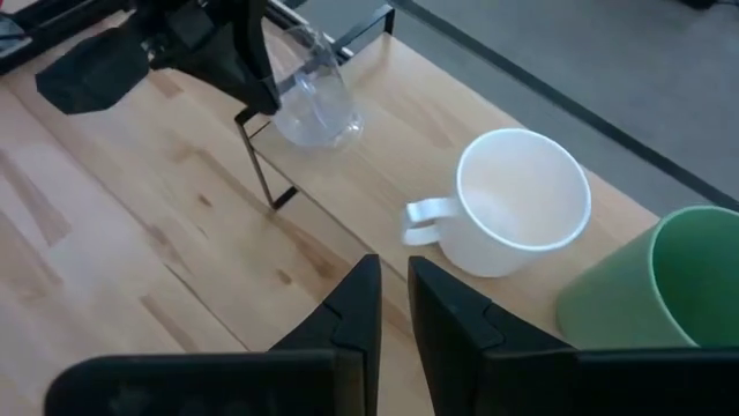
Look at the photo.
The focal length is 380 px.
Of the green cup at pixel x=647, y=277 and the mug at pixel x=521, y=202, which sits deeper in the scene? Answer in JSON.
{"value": "mug"}
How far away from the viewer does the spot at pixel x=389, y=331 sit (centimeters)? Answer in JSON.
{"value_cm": 42.1}
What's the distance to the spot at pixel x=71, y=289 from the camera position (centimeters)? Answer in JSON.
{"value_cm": 42.6}
